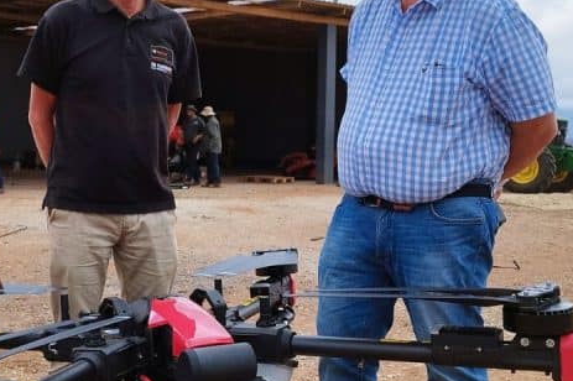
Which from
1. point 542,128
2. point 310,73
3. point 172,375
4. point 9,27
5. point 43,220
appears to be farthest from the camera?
point 310,73

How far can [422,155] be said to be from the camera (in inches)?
114

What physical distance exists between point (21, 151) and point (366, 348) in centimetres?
2231

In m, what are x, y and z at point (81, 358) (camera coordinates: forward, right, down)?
(2.39, -0.52, 0.42)

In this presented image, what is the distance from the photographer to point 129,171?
324 centimetres

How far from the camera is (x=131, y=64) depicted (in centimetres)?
324

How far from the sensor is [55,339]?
2.47 metres

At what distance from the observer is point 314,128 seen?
28143 millimetres

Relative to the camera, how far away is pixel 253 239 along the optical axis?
10.6 meters

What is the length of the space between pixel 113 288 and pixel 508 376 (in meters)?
3.17

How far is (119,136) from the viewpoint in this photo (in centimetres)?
321

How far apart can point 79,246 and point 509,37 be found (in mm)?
1496

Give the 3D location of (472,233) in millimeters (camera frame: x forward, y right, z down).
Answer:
(2915, 538, 127)

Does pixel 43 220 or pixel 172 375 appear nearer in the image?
pixel 172 375

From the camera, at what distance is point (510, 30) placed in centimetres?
288

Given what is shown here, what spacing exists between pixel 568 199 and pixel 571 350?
14.8m

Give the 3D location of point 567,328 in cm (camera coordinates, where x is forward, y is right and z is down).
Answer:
(250, 69, 35)

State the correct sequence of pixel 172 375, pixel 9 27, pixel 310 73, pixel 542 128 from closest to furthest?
pixel 172 375, pixel 542 128, pixel 9 27, pixel 310 73

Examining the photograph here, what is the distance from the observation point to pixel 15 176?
2062 cm

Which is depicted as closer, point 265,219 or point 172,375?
point 172,375

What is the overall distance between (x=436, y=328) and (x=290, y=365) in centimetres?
44

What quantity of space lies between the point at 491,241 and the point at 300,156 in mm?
19935
